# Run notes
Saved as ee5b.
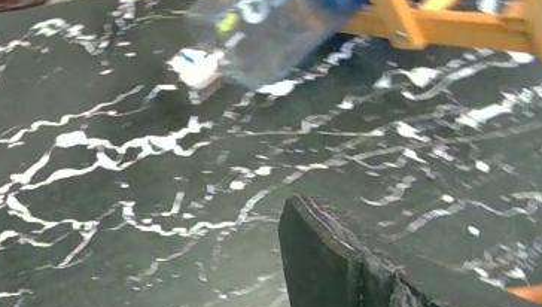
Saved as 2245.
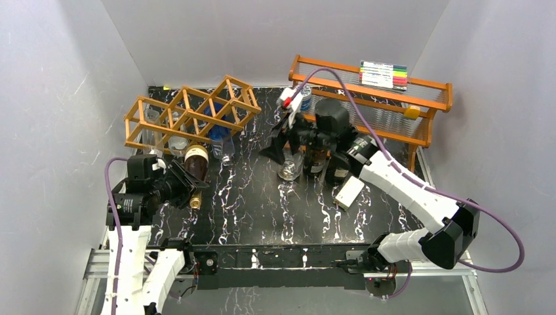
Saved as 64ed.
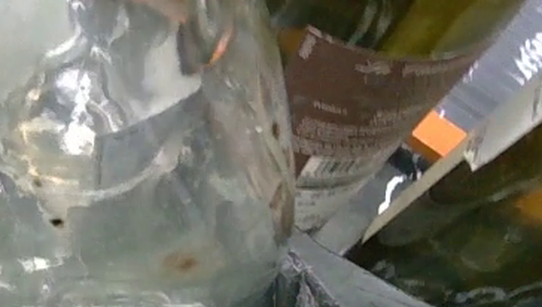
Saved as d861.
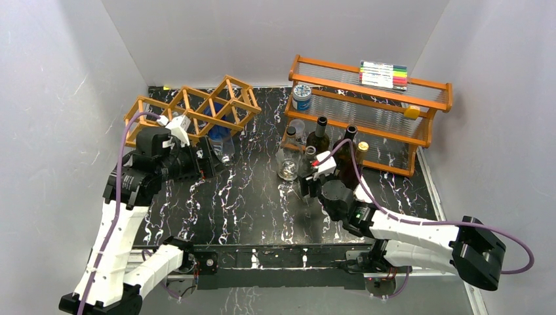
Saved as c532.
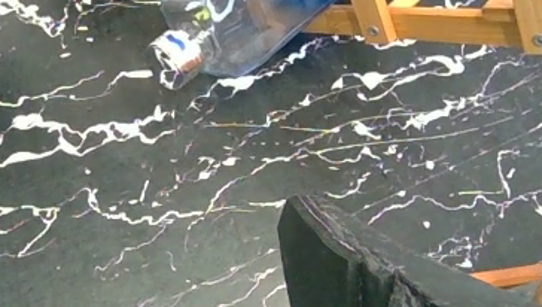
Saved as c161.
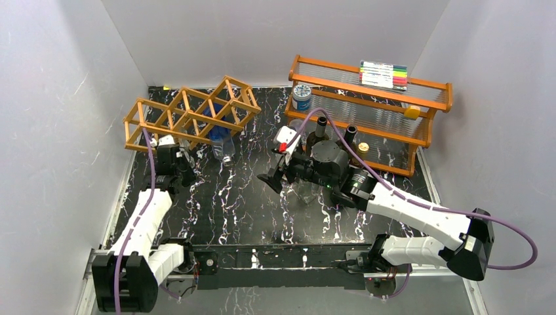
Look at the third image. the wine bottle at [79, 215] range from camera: 8.5cm
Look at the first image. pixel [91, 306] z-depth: 43.2cm
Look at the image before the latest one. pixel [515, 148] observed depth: 54.7cm
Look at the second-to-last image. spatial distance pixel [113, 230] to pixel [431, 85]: 28.5cm
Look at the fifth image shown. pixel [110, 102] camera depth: 46.3cm
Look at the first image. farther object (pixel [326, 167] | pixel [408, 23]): Pixel [326, 167]
